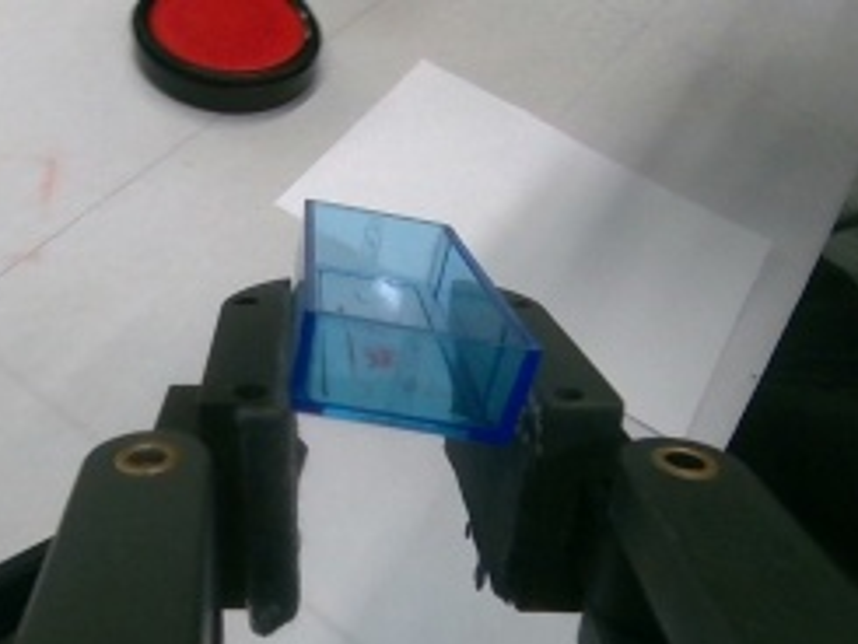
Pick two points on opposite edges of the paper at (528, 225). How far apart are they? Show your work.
True span ~ 14.8 cm
Opposite edges: (357, 123), (723, 343)
Apparent span = sqrt((723 - 357)**2 + (343 - 123)**2) = 427 px
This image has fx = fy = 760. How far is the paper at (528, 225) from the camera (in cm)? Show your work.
Depth = focal length * true span / apparent span = 760 * 14.8 / 427 = 26.3 cm
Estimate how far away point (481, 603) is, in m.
0.19
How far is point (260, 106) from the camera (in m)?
0.27
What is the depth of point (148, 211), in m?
0.24
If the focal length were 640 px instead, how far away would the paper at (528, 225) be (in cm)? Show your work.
Depth = focal length * true span / apparent span = 640 * 14.8 / 427 = 22.2 cm
